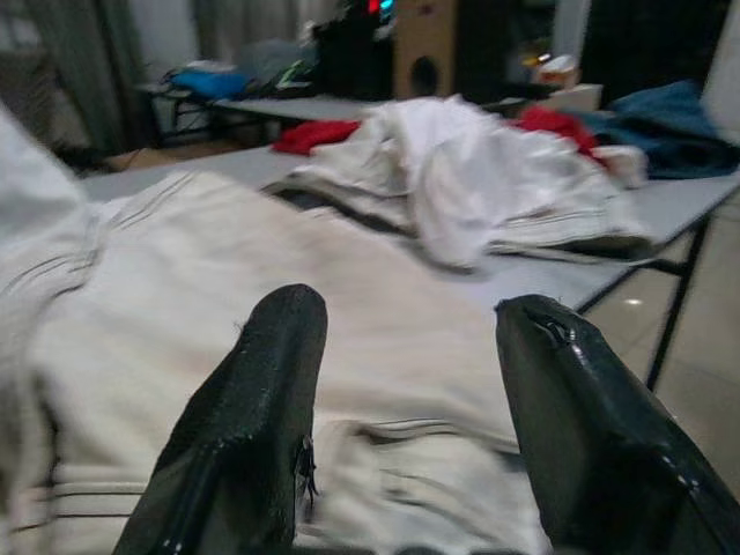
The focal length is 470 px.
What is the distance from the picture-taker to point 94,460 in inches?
7.43

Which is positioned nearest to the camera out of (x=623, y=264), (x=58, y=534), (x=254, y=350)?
(x=254, y=350)

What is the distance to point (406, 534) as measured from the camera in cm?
16.8

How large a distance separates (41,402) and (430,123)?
48.3 cm

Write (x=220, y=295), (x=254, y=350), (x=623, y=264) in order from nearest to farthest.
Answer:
(x=254, y=350), (x=220, y=295), (x=623, y=264)

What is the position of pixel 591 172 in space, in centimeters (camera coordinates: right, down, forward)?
(23.7, -11.1, 50.0)

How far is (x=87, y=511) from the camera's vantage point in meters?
0.174

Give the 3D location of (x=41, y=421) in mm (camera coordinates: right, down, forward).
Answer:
(-139, 61, 197)

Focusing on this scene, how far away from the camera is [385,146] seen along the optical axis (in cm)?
56.5

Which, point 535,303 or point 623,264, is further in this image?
point 623,264

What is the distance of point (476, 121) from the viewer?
54.7 cm

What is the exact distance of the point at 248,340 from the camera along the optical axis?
0.075 meters

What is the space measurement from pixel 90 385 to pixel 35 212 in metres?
0.142

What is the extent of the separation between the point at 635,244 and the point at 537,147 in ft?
0.548

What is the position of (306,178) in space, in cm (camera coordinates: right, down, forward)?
(-7.6, -11.5, 55.5)

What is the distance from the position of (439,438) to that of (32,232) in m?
0.275

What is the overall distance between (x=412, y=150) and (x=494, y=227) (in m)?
0.127

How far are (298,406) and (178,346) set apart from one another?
0.208 meters

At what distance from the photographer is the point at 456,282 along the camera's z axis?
0.409 metres

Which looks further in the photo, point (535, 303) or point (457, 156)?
point (457, 156)

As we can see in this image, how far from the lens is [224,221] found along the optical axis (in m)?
0.390

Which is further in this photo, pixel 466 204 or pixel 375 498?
pixel 466 204

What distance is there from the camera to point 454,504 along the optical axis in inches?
7.28
